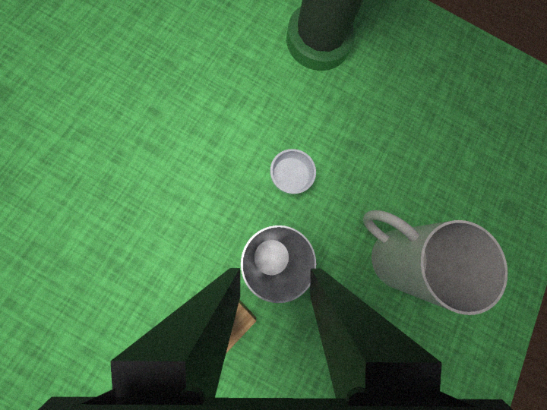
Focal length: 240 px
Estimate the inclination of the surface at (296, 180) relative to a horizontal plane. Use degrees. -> approximately 0°
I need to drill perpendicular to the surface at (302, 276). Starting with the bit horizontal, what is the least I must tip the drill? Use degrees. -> approximately 3°
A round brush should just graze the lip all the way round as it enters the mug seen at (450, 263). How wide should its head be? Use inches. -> approximately 2.9 inches
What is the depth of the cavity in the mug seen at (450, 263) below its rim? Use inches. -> approximately 3.5 inches
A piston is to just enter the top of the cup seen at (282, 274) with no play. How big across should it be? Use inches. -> approximately 2.3 inches
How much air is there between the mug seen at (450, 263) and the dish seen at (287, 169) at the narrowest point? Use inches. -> approximately 2.6 inches
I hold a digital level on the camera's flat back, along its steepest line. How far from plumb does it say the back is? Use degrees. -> approximately 80°
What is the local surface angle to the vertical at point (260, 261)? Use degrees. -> approximately 89°
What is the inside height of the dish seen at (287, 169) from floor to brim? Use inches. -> approximately 0.6 inches
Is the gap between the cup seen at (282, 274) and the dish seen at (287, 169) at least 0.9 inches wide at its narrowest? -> yes
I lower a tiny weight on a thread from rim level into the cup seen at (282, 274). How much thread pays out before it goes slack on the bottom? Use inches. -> approximately 3.3 inches
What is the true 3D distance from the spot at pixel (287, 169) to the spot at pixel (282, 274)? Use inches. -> approximately 4.9 inches
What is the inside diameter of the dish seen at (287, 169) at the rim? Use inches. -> approximately 1.9 inches
